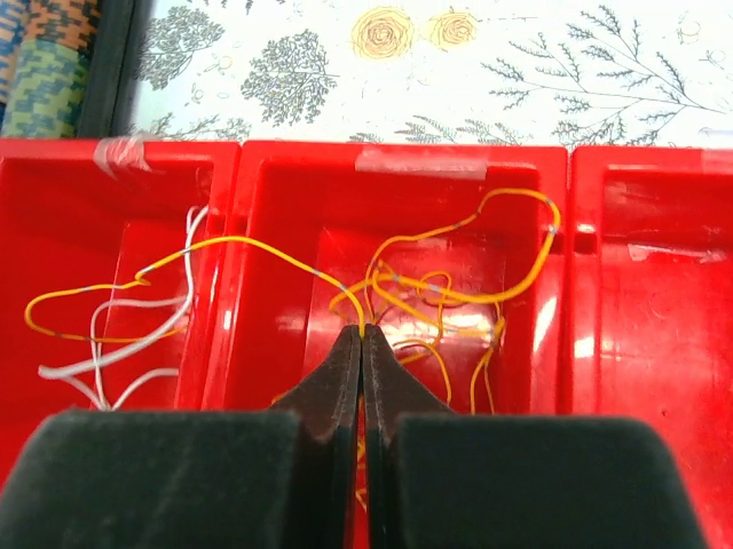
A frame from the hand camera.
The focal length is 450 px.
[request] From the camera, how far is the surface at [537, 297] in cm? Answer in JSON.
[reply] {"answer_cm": 14.4}
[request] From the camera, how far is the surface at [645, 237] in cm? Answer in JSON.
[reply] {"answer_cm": 19.9}
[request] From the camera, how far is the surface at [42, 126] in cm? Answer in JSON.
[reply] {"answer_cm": 24.0}
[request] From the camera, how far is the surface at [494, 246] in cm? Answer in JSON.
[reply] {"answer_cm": 22.2}
